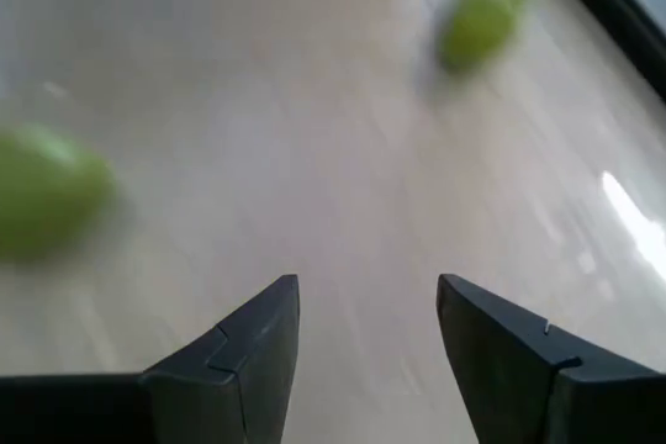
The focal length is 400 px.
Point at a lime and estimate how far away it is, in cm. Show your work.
Location: (16, 191)
Edges: (24, 126), (24, 258)
Apparent size = 258 - 126 = 132 px
Actual size ≈ 4.6 cm
Depth = focal length · actual size / apparent size = 400 · 4.6 / 132 = 13.9 cm
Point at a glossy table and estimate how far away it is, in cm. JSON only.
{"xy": [644, 234], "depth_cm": 22.9}
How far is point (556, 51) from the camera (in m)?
0.266
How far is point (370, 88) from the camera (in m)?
0.221
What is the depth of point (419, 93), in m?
0.228
